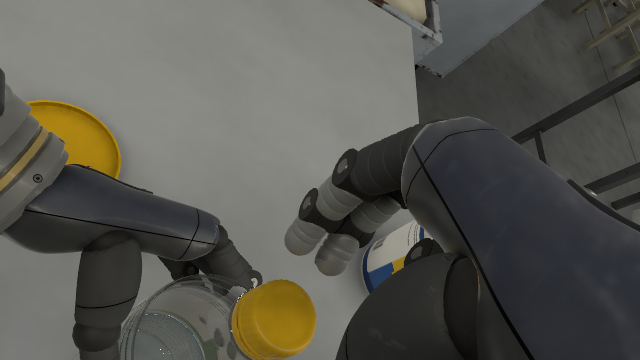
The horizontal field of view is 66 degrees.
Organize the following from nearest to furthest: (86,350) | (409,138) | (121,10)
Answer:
(409,138) → (86,350) → (121,10)

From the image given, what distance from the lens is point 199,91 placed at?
563mm

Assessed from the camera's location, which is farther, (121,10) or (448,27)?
(448,27)

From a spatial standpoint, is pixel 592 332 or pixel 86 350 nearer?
pixel 592 332

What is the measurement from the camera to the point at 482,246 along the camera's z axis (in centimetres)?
9.4

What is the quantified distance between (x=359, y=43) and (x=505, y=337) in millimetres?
745

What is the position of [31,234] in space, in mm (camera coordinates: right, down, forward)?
(-132, 25, 224)

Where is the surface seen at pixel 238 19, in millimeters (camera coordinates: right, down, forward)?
(-108, -213, 648)

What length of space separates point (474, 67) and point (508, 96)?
10.71 inches

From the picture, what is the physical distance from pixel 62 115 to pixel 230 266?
0.277m

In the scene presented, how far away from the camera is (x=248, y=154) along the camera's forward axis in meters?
0.565

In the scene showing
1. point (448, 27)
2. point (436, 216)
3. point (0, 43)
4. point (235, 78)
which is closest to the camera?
point (436, 216)

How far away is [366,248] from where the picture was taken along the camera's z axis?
0.608 meters

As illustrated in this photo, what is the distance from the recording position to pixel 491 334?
0.082 metres

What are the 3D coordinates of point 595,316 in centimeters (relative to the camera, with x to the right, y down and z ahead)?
(4.0, 2.0, 7.1)

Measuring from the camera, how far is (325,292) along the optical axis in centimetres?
54.6

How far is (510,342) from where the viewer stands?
0.256ft

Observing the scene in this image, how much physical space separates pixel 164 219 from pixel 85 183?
4.2 centimetres

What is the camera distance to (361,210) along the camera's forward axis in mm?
200

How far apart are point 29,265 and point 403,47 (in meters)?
0.666

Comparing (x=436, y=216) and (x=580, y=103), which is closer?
(x=436, y=216)

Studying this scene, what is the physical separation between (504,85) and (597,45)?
1.872 meters

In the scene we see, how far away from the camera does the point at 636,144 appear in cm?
356.8
